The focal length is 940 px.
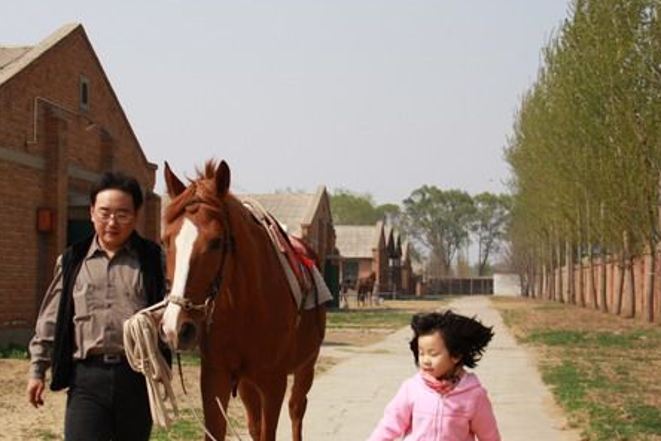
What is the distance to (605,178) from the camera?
34950 millimetres

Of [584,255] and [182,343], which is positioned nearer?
[182,343]

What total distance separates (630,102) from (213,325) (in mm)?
28965

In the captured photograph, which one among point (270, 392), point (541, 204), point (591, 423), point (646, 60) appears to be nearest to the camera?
point (270, 392)

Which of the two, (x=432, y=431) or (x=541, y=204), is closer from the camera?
(x=432, y=431)

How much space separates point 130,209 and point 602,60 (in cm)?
2961

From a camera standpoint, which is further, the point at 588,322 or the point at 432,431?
the point at 588,322

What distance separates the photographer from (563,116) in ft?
132

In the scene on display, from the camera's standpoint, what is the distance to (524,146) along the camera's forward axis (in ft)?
180

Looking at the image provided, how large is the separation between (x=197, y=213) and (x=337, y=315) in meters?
37.4

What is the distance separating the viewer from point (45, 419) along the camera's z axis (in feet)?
35.0

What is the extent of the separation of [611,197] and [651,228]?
2255 mm

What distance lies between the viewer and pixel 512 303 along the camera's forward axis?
232 feet

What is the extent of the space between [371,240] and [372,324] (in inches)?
1526

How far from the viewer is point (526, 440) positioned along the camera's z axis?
32.1ft

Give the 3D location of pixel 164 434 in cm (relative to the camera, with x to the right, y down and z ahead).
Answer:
(-172, 222, 958)

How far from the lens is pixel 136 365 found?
456 cm

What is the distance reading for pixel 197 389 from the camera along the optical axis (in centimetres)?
1334

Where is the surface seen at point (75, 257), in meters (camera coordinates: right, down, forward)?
(-1.37, 0.19, 4.95)

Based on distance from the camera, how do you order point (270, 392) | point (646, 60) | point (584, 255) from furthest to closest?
point (584, 255) > point (646, 60) > point (270, 392)

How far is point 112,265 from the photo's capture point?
4.87m

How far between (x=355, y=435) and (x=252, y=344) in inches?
203

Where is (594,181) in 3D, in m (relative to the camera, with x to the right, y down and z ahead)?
(10.06, -1.48, 37.01)
